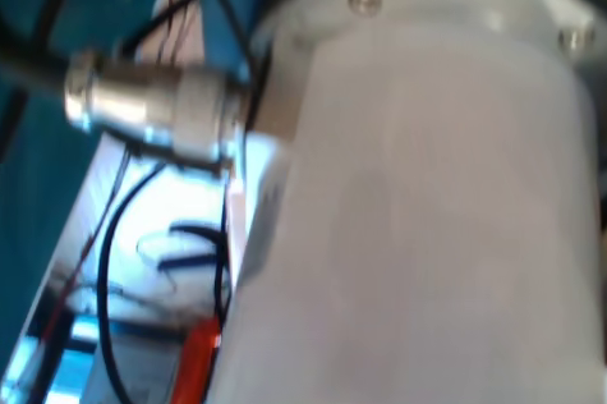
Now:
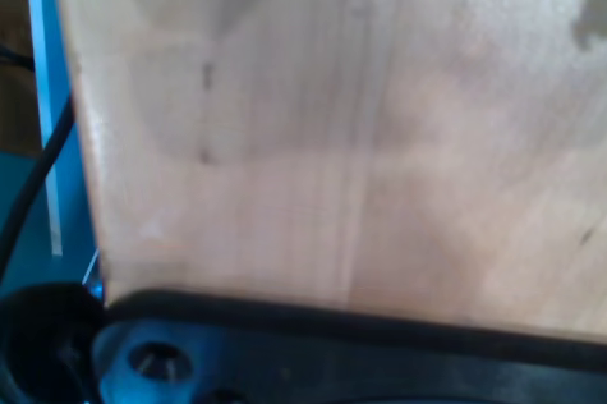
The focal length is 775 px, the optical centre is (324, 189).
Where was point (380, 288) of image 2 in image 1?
out of view
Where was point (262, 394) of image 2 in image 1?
out of view
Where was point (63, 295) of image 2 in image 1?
out of view
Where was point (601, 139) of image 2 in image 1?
out of view
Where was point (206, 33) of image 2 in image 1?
out of view
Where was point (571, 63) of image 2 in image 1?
out of view
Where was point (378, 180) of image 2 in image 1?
out of view
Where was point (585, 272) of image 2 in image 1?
out of view
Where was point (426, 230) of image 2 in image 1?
out of view
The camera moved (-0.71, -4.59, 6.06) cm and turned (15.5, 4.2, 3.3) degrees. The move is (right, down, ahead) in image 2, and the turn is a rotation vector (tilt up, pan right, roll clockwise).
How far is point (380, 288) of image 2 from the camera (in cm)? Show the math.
Match in image 1: out of view, so can't triangulate
Estimated depth ≈ 13.5 cm
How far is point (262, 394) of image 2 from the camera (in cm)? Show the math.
Match in image 1: out of view, so can't triangulate
Estimated depth ≈ 14.6 cm
